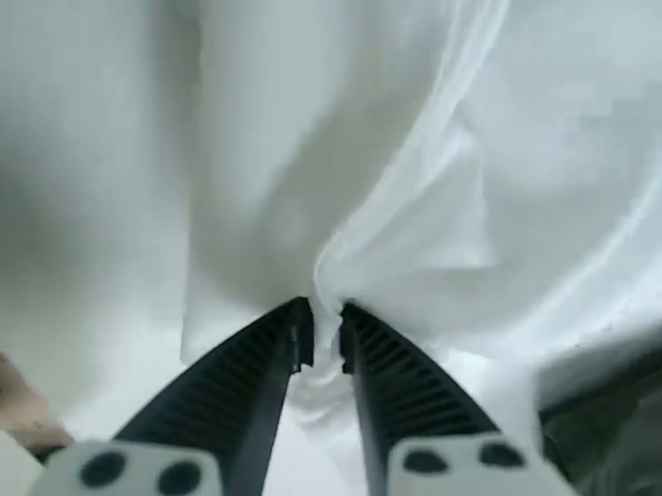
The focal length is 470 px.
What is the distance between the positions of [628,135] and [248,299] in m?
0.126

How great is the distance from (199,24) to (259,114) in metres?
0.025

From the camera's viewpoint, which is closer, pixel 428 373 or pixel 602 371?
pixel 428 373

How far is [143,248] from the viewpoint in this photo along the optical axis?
0.128 m

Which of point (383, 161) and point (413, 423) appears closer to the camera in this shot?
point (413, 423)

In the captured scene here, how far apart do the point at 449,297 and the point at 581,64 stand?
0.256 feet

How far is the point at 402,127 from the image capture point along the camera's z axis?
131 millimetres

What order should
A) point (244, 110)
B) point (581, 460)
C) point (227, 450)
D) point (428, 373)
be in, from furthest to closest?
1. point (581, 460)
2. point (244, 110)
3. point (428, 373)
4. point (227, 450)

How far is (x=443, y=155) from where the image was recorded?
13.5 centimetres

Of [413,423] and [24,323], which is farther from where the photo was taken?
[24,323]

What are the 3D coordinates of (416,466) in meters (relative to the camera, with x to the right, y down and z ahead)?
(0.012, 0.034, 0.074)

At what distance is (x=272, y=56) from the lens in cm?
11.8

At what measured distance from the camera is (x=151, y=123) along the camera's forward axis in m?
0.118

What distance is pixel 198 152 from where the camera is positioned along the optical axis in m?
0.123

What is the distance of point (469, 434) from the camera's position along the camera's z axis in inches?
3.27

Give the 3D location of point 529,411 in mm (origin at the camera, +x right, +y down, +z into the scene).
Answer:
(71, 62, 176)

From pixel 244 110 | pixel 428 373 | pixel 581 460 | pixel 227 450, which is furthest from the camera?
pixel 581 460

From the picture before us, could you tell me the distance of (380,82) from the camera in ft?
0.420

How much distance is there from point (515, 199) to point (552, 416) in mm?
85

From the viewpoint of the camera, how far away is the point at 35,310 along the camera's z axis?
5.05 inches

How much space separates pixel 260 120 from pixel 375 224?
0.044 m

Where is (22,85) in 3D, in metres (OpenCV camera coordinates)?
(-0.075, -0.039, 0.110)

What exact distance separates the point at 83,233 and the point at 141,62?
4.7cm
